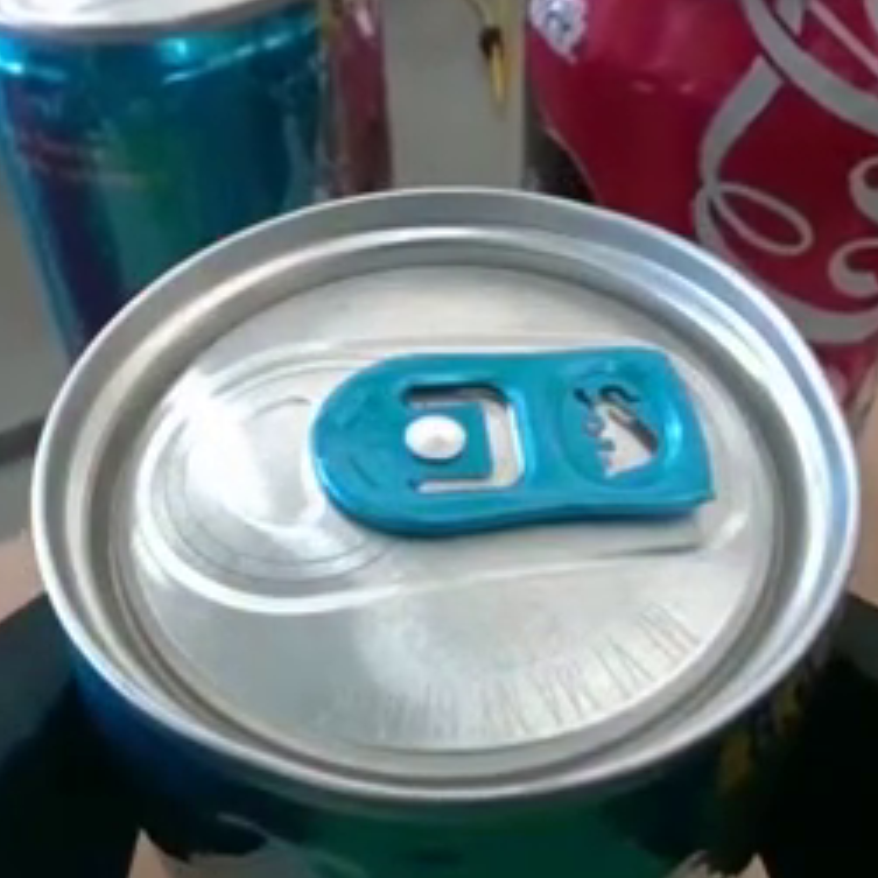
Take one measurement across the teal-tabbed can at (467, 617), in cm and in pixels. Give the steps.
True size ≈ 4.9 cm
Endpoints: (57, 617), (837, 617)
Size in the image = 837 − 57 = 780 px
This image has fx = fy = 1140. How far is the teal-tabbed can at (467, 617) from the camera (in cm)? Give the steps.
Depth = focal length × true size ÷ size in the image = 1140 × 4.9 ÷ 780 = 7.2 cm
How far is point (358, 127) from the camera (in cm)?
14.2
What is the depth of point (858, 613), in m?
0.087
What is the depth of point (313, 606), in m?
0.073
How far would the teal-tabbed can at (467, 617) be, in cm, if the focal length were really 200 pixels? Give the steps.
Depth = focal length × true size ÷ size in the image = 200 × 4.9 ÷ 780 = 1.3 cm
